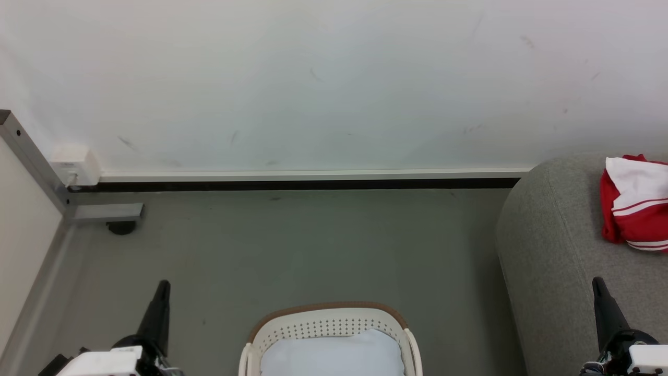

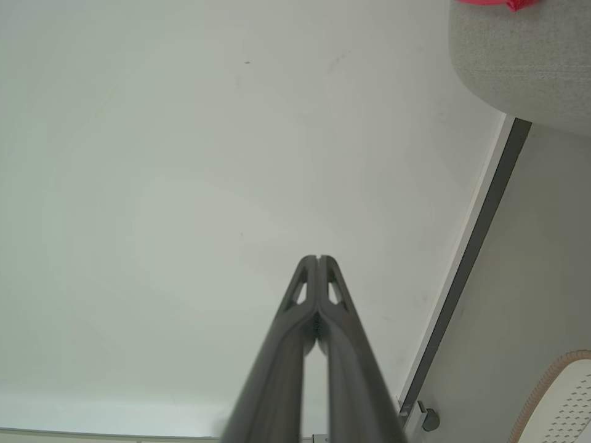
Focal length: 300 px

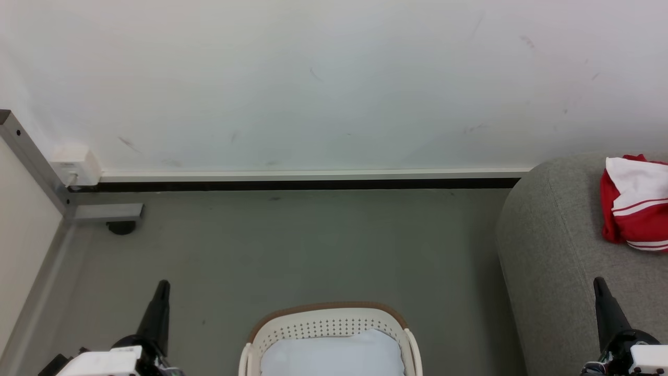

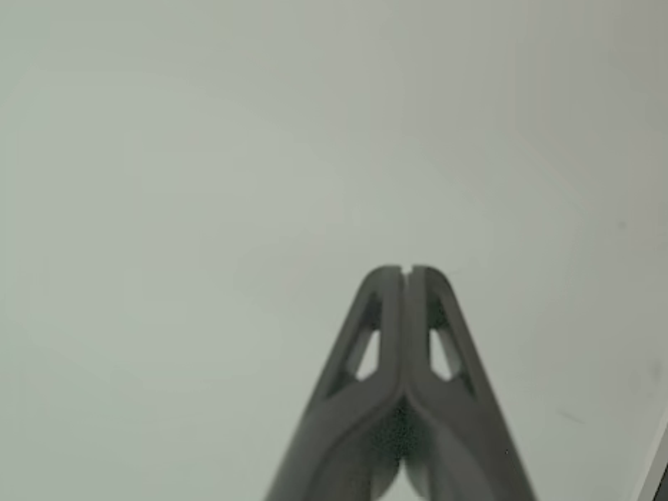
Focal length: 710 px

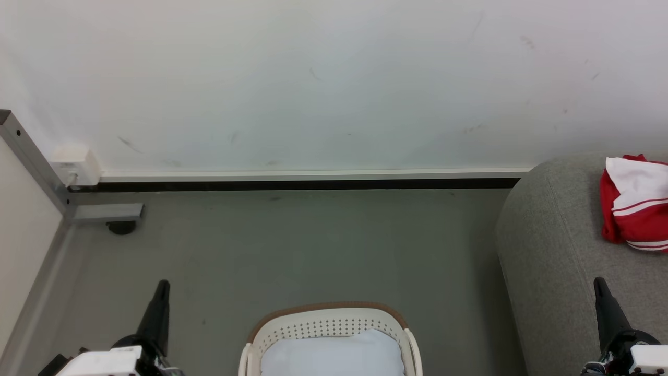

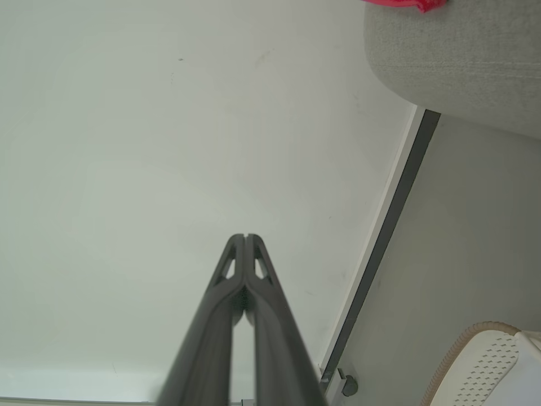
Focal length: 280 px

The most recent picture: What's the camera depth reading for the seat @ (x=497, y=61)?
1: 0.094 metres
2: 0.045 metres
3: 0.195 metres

3

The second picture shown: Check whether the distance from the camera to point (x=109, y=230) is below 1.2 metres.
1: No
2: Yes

2

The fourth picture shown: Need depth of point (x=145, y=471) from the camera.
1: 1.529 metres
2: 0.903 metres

2

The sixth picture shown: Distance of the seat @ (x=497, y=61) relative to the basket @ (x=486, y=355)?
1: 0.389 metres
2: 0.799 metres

1

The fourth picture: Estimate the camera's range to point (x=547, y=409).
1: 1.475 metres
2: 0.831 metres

2

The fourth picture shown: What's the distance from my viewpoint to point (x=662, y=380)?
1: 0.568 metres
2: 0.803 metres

2

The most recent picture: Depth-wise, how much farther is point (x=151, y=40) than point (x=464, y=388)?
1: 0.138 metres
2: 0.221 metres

1

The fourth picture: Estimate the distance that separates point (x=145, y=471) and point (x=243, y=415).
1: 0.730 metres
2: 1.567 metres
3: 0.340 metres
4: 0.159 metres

4

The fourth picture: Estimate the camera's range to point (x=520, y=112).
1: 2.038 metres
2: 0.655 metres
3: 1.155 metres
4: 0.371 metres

2

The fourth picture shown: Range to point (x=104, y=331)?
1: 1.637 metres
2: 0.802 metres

2

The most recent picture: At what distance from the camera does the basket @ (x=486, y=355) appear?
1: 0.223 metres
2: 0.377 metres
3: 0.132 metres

2

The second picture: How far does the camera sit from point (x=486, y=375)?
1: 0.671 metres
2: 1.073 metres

1

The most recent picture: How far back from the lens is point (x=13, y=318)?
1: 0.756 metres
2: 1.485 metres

1

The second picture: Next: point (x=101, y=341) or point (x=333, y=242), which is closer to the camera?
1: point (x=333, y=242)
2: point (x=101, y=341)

1

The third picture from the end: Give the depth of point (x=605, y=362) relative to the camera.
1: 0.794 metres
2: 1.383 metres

1

